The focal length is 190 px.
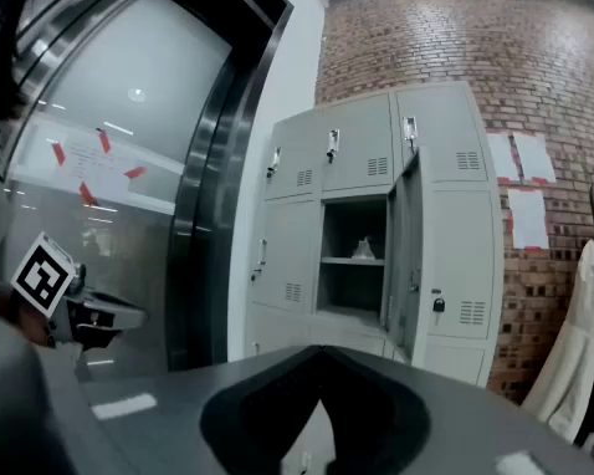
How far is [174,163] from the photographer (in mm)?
763

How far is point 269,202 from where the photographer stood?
83.1 centimetres

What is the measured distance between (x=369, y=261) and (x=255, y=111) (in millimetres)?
877

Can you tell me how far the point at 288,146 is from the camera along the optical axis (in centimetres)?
83.7

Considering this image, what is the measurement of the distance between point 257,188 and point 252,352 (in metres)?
0.74

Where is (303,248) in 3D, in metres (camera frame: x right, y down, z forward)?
(0.024, 0.038, 0.685)

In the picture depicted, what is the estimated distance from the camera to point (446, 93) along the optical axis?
47.6 centimetres

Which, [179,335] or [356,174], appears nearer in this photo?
[356,174]

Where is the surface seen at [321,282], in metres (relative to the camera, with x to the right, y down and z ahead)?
(0.087, 0.166, 0.669)

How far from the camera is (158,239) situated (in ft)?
2.33

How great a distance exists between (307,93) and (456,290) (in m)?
1.59

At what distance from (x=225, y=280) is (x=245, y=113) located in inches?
29.31

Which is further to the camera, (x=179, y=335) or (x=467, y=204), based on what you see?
(x=179, y=335)

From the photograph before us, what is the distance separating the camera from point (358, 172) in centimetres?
62.0

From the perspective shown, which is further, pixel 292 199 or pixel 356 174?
pixel 292 199

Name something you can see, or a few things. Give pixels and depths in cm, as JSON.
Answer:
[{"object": "door", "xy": [402, 255], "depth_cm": 39.3}]

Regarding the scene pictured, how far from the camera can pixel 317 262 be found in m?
0.64

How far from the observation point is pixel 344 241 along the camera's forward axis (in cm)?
81.2
